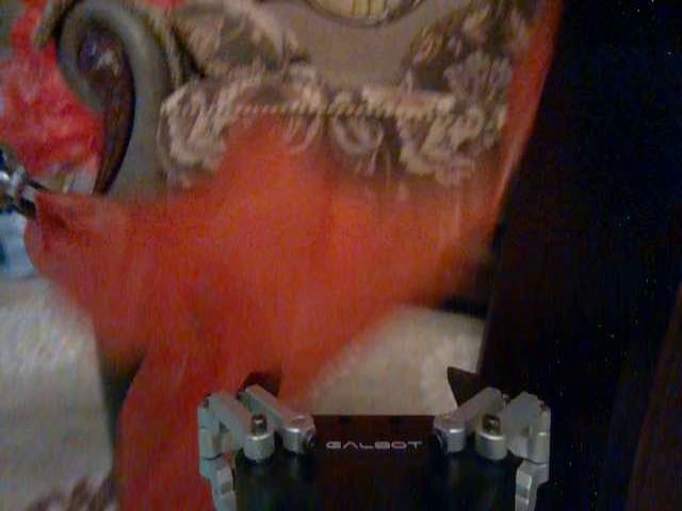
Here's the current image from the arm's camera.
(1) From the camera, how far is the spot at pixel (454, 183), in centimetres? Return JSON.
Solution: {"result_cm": 84.7}
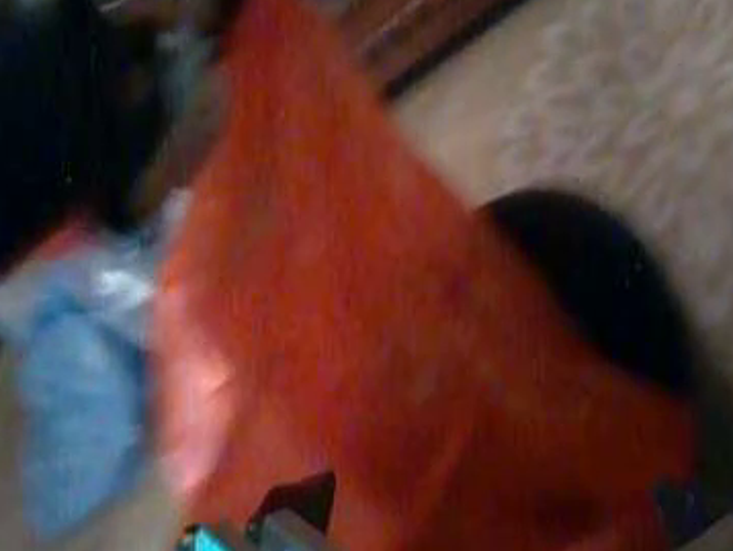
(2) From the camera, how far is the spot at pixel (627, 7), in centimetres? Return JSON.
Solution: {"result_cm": 69.8}
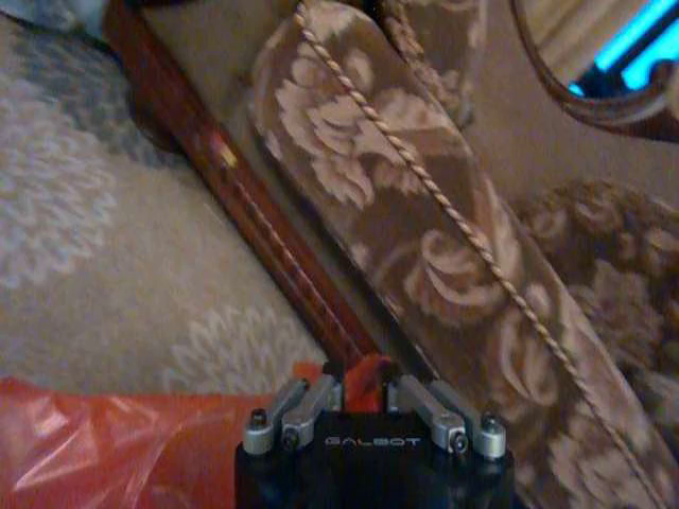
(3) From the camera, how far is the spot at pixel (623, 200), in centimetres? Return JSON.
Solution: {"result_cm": 105.6}
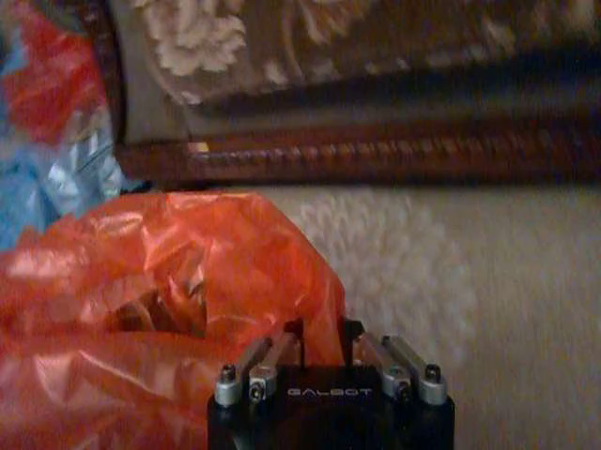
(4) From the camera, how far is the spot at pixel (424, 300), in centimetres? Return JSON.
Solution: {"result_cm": 52.9}
